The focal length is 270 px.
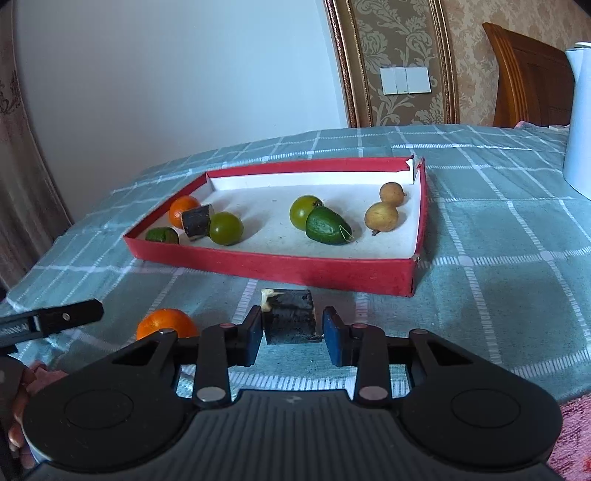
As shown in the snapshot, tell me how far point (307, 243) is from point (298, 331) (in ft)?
0.435

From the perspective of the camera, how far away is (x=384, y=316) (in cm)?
17.1

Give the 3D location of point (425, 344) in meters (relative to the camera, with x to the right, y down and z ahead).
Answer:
(0.042, 0.031, 0.077)

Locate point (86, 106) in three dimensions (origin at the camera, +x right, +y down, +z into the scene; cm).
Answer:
(-77.5, -52.5, 72.0)

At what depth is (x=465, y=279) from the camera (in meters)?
0.177

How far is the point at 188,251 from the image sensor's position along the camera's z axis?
234 mm

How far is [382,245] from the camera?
0.227m

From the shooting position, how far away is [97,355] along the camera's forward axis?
0.182 meters

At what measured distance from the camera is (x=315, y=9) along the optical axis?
0.629 meters

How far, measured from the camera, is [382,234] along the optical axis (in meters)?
0.241

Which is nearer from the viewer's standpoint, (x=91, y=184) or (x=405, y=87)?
(x=405, y=87)

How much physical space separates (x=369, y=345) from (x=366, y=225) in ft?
0.573

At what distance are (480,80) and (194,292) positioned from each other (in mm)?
1140

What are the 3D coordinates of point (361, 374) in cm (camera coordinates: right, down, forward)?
(1.8, 3.3, 6.5)

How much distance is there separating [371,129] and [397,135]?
8.3cm

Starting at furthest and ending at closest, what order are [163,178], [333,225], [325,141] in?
[163,178] → [325,141] → [333,225]

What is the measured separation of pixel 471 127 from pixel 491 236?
17.22 inches

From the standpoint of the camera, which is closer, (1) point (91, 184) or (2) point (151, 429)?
(2) point (151, 429)

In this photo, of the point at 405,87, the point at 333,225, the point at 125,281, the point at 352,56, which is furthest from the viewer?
the point at 405,87

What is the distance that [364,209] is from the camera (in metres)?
0.280

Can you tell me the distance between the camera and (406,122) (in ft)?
2.530

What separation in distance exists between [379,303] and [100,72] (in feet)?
3.660
